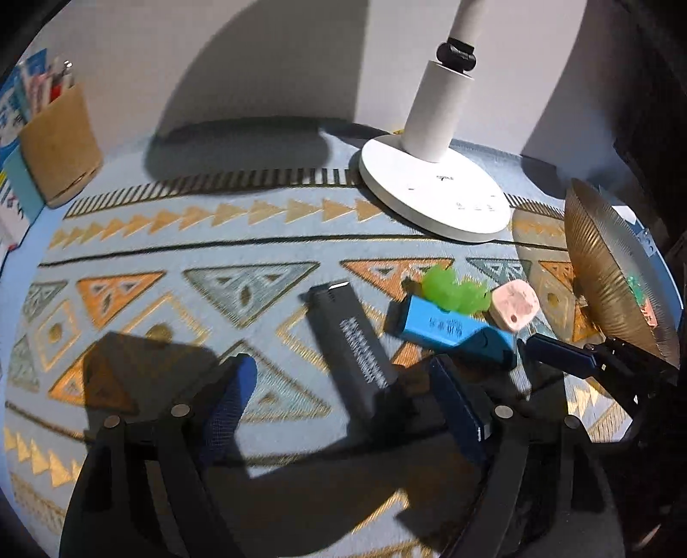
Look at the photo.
[INFO] the point at (241, 249) camera distance: 158 millimeters
[INFO] the point at (393, 395) camera distance: 112 millimeters
[INFO] the point at (445, 164) camera distance: 233 millimeters
[INFO] the point at (414, 151) camera distance: 225 millimeters
[INFO] the point at (249, 461) camera distance: 94 millimeters
